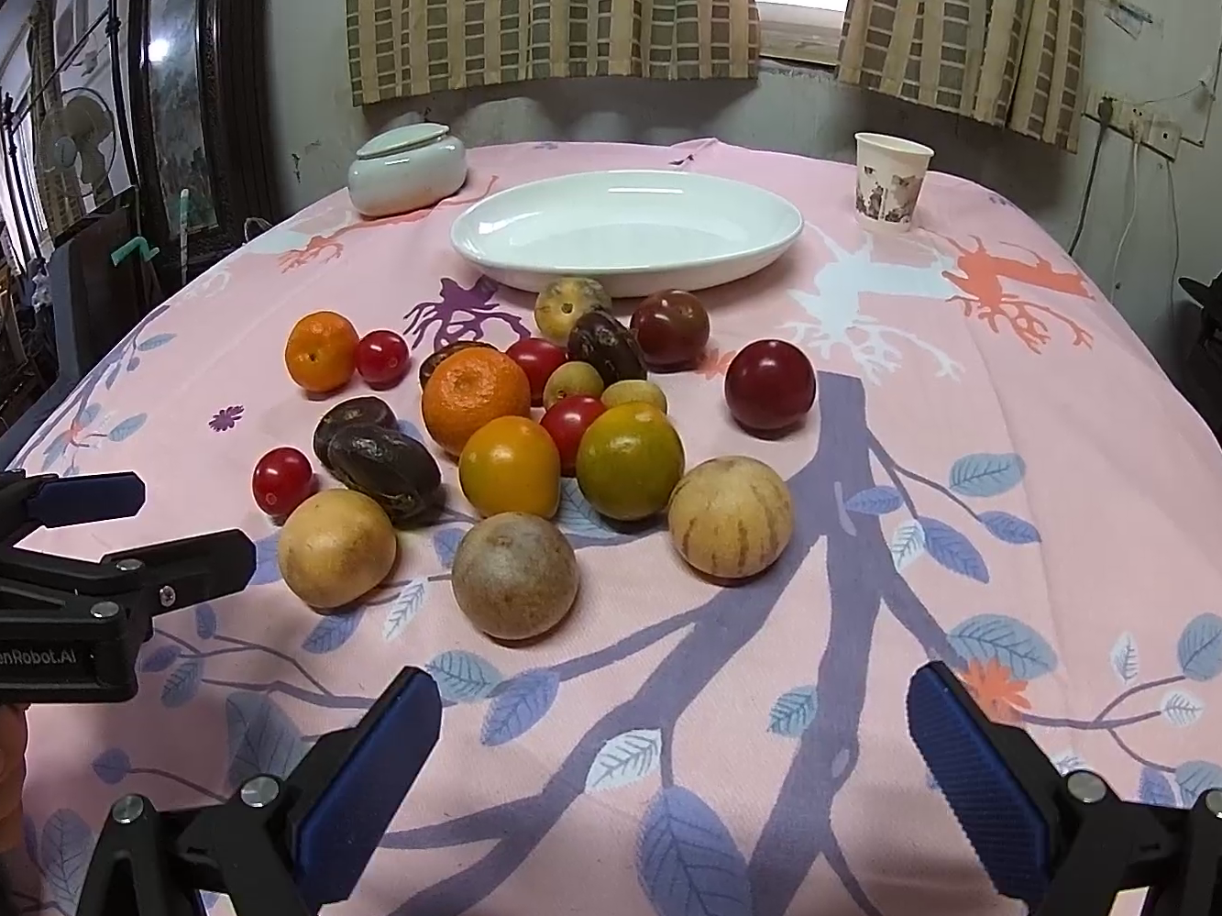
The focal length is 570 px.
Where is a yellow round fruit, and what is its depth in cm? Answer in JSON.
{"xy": [629, 458], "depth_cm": 18.9}
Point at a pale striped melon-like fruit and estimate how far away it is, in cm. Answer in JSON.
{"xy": [731, 512], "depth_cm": 17.4}
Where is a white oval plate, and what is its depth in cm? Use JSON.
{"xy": [634, 230], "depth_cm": 40.6}
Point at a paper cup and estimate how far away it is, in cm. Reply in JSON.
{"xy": [889, 164], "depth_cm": 39.3}
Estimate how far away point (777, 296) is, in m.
0.34
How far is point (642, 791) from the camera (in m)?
0.14
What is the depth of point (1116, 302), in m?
0.94
